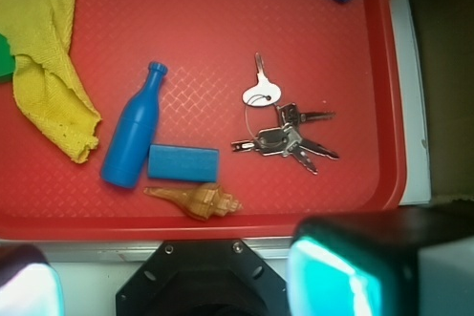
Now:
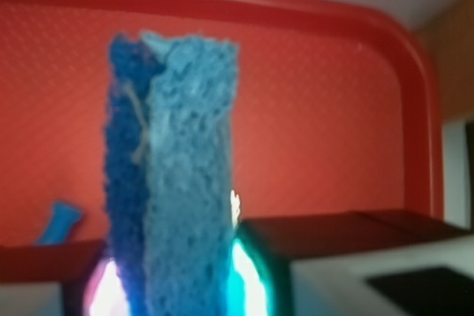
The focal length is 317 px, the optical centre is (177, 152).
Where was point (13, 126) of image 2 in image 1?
[107, 28]
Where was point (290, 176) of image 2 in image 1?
[291, 40]
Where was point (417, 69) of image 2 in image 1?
out of view
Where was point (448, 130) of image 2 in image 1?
[394, 2]
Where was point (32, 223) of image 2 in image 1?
[130, 88]
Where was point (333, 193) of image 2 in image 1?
[321, 49]
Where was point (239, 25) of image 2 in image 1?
out of view
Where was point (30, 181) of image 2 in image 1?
[124, 62]
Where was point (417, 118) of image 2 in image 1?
out of view
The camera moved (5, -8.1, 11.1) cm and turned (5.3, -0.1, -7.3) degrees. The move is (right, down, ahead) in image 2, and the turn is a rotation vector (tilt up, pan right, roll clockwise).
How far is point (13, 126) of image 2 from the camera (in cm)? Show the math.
In image 1: (107, 28)
Lens distortion: small
With the camera's turn undone = (107, 28) rotated by (-5.3, 0.1, 7.3) degrees = (124, 53)
Shift in x = 124 - 13 = 111 px
Pixels from centre = 124 - 177 = -53 px
Depth = (focal length * move right - pixels from centre * move ahead) / shift = (317 * 5 - (-53) * 11.1) / 111 = (1585 - (-588.3)) / 111 = 2173.3 / 111 = 19.6 cm
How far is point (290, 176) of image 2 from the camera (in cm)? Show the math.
In image 1: (291, 40)
Lens distortion: small
With the camera's turn undone = (291, 40) rotated by (-5.3, 0.1, 7.3) degrees = (300, 87)
Shift in y = 87 - 176 = -89 px
Pixels from centre = 87 - 152 = -65 px
Depth = (focal length * move down - pixels from centre * move ahead) / shift = (317 * (-8.1) - (-65) * 11.1) / (-89) = (-2567.7 - (-721.5)) / (-89) = -1846.2 / (-89) = 20.7 cm
